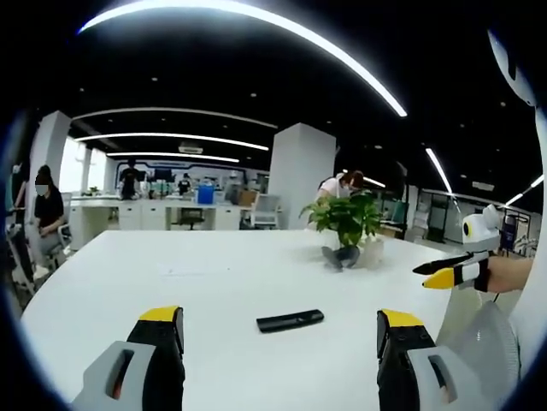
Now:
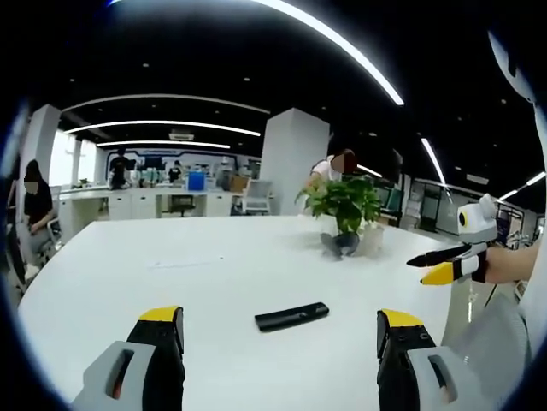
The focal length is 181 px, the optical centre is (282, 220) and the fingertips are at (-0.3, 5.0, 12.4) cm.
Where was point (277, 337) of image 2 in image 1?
[277, 340]
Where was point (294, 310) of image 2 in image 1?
[293, 315]
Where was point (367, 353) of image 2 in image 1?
[367, 356]
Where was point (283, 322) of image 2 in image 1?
[282, 325]
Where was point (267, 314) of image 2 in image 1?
[269, 318]
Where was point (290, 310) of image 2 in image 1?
[289, 315]
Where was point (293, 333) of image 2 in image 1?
[292, 336]
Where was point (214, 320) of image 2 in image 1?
[219, 323]
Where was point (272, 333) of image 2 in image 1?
[272, 335]
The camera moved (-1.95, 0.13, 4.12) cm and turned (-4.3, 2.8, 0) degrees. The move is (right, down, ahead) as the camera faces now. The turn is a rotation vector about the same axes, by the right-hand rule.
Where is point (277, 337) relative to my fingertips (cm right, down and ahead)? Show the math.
Match in image 1: (277, 340)
Lens distortion: significant, but it mostly cancels in the depth
Without the rotation = (277, 340) rotated by (4.3, -2.8, 0) degrees = (269, 322)
Shift in y = 322 - 337 = -15 px
Pixels from centre = 322 - 220 = 102 px
Depth = (focal length * move down - pixels from centre * move ahead) / shift = (181 * 0.13 - 102 * 4.12) / (-15) = (23.53 - 420.24) / (-15) = -396.71 / (-15) = 26.4 cm
Right of the camera ~ -1.0 cm
Down from the camera ~ 20.1 cm
From the fingertips = (right, down, depth) - fingertips = (-1.0, 20.1, 26.4) - (-0.3, 5.0, 12.4) = (-0.7, 15.1, 14.0) cm
Between the fingers? no
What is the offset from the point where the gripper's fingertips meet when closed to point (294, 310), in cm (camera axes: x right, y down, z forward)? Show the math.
Match in image 1: (293, 315)
Lens distortion: too large to triangulate
Depth ~ 32.6 cm
Right of the camera ~ 2.3 cm
Down from the camera ~ 17.7 cm
From the fingertips = (right, down, depth) - fingertips = (2.3, 17.7, 32.6) - (-0.3, 5.0, 12.4) = (2.6, 12.7, 20.2) cm
Between the fingers? no
